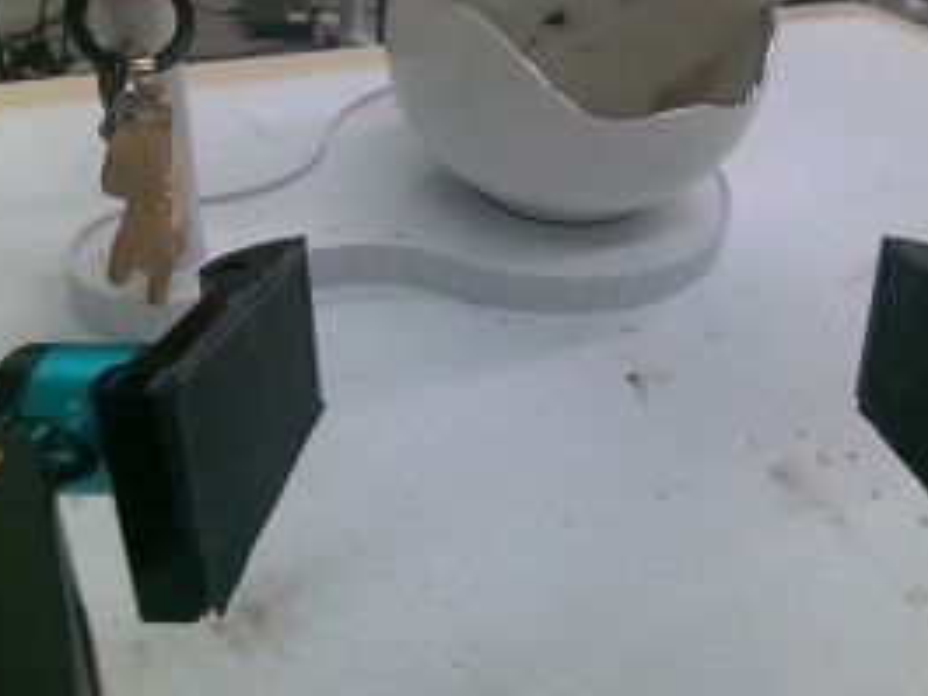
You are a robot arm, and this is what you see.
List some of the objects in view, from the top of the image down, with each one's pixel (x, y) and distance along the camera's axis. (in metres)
wooden keychain: [141, 169]; 0.199 m
white stand: [372, 204]; 0.277 m

